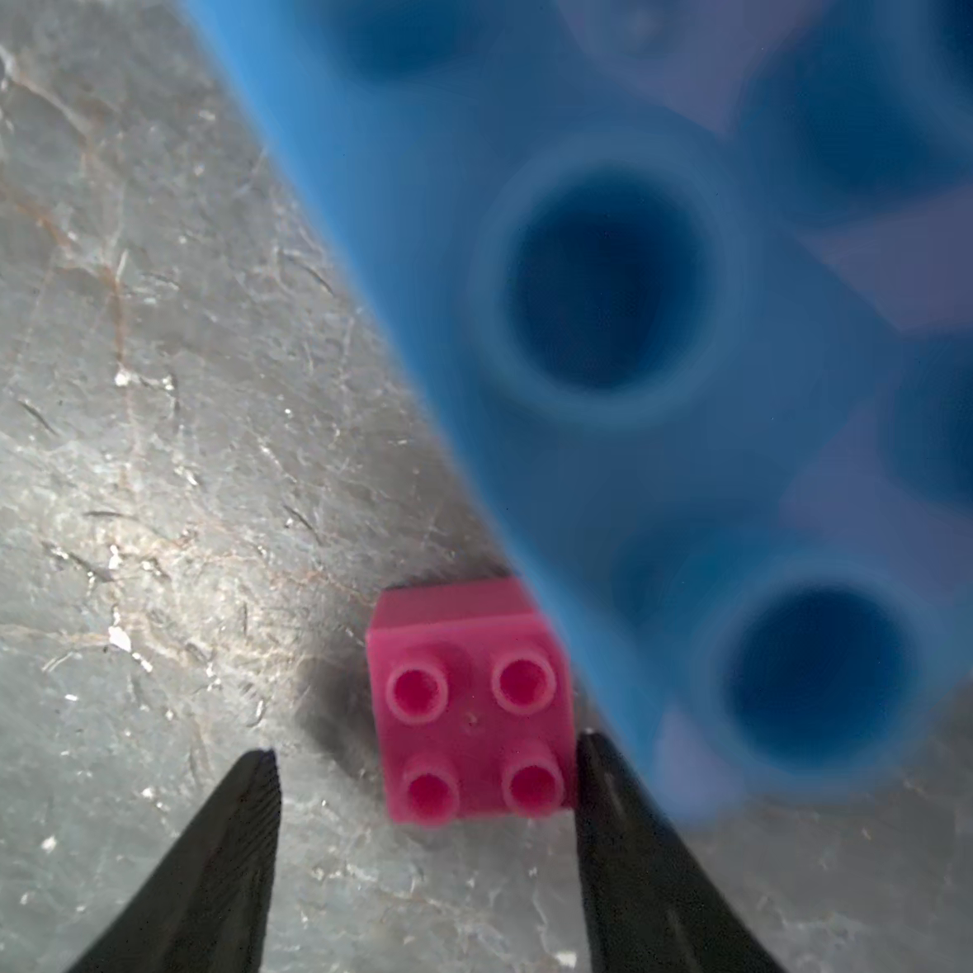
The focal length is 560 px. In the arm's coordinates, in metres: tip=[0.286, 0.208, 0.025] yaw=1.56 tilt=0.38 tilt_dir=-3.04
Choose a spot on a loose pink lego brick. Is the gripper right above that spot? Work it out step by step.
Loose pink lego brick: pixel (469, 699)
Where the gripper would land: (416, 796)
Gap right in the image ~ 0.008 m
Gap up in the image ~ 0.020 m
Image right, in the arm's axes = (cos(yaw), sin(yaw)) = (cos(1.56), sin(1.56)) = (0.011, 1.000)
Image up, in the arm's axes = (-sin(yaw), cos(yaw)) = (-1.000, 0.011)
Move = gap right * image right + gap up * image up = 0.008 * (0.011, 1.000) + 0.020 * (-1.000, 0.011) = (-0.020, 0.008) m
Target = tip + move = (0.286, 0.208) + (-0.020, 0.008) = (0.266, 0.216) m
Length of the move = sqrt((-0.020)**2 + 0.008**2) = 0.022 m
Lined up (within 0.02 m)? 0.022 >= 0.02, so no
